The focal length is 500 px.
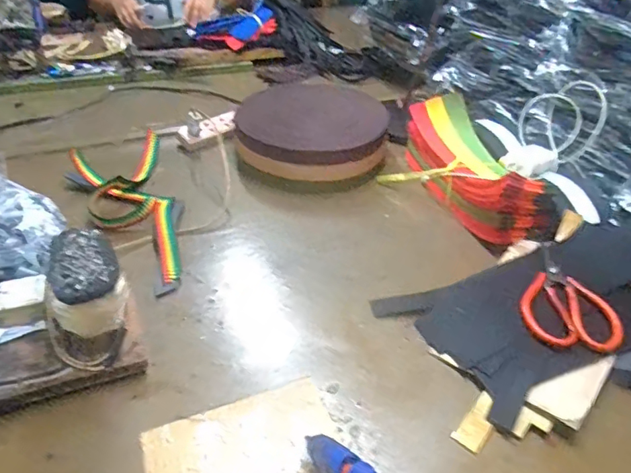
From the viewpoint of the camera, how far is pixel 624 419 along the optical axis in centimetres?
49.3

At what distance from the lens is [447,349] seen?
54.9 centimetres

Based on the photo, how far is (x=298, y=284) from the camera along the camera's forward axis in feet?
2.08

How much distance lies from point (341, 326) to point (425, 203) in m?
0.29

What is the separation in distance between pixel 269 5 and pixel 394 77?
1.182ft

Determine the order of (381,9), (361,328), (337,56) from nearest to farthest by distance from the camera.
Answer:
(361,328)
(381,9)
(337,56)

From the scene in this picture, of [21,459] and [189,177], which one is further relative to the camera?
[189,177]

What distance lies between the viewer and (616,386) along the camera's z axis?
1.713 ft

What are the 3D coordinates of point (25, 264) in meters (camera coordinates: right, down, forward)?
(-0.350, 0.034, 0.606)

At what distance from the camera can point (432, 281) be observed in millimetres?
626

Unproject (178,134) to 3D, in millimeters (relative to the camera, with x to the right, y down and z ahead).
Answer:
(-248, -186, 909)

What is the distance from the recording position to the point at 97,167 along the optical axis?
0.86m

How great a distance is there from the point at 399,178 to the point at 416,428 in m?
0.42

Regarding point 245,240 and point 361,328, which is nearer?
point 361,328

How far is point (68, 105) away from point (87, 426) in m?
0.78

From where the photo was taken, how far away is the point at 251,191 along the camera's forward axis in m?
0.79

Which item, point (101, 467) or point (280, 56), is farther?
point (280, 56)

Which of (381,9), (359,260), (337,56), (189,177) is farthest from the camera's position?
(337,56)

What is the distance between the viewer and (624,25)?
0.66 meters

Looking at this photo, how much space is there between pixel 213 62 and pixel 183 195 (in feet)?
1.48

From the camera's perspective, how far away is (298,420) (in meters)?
0.48

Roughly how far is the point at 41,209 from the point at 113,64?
60.0 centimetres

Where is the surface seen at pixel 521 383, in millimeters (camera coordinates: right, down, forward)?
(205, 146, 499)
